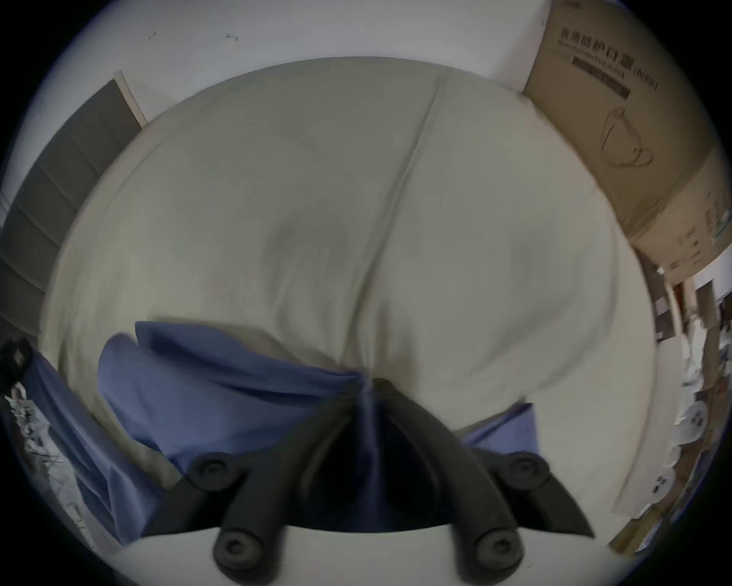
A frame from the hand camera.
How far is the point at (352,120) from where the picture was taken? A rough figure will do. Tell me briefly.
Around 18 centimeters.
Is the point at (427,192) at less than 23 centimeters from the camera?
yep
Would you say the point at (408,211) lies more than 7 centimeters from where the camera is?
yep
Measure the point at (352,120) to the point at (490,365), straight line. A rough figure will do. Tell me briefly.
They're about 25 centimeters apart.
